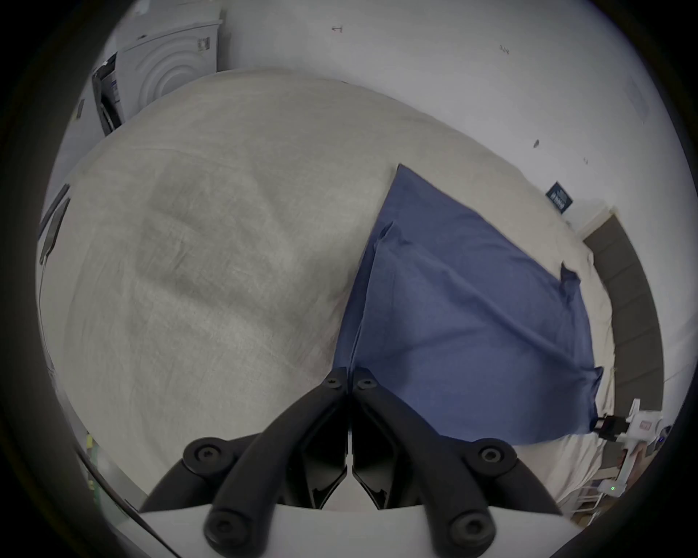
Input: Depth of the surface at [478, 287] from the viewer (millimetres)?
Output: About 219mm.
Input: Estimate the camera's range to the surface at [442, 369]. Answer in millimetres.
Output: About 168mm.
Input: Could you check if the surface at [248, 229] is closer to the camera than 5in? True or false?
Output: False.
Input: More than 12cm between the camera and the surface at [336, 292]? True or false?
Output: True.
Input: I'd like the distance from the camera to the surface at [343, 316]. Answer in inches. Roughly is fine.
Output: About 7in.
